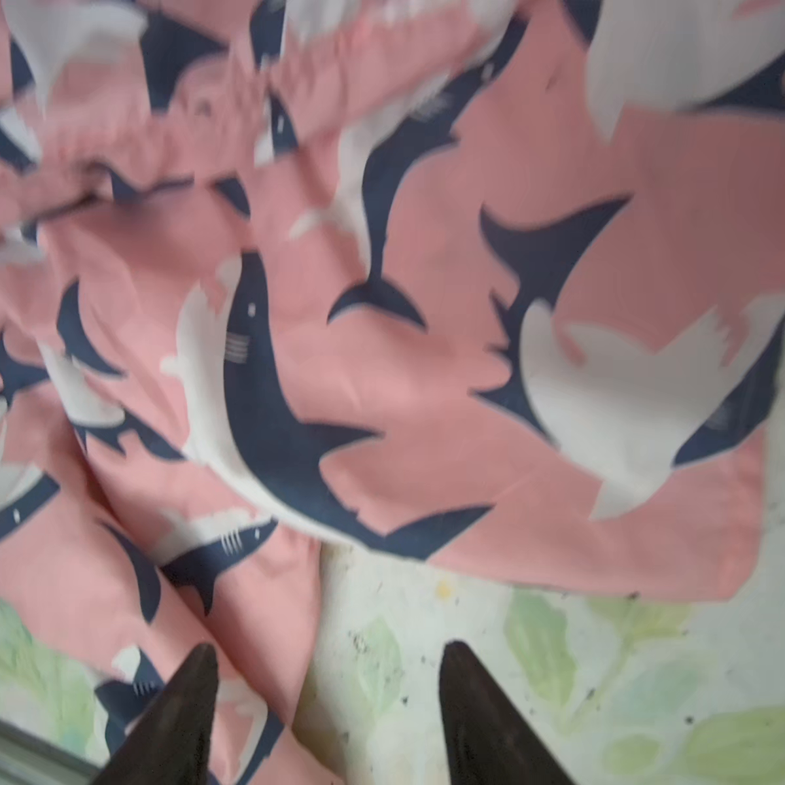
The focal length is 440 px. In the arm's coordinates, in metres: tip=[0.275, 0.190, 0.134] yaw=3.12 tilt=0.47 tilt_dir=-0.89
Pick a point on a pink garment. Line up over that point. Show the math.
Pink garment: at (233, 276)
Going straight down, the gripper lands at: (402, 505)
Offset right in the picture ≈ -0.082 m
Offset up in the picture ≈ 0.097 m
Picture right, in the arm's axes = (cos(yaw), sin(yaw)) = (cos(3.12), sin(3.12)) = (-1.000, 0.022)
Picture up, in the arm's axes = (-sin(yaw), cos(yaw)) = (-0.022, -1.000)
Move = offset right × picture right + offset up × picture up = -0.082 × (-1.000, 0.022) + 0.097 × (-0.022, -1.000) = (0.080, -0.099) m
Goal = tip + move = (0.275, 0.190) + (0.080, -0.099) = (0.355, 0.091) m
Length of the move = √(0.080² + (-0.099)²) = 0.127 m
Lined up before moving (within 0.02 m)? 0.127 ≥ 0.02, so no
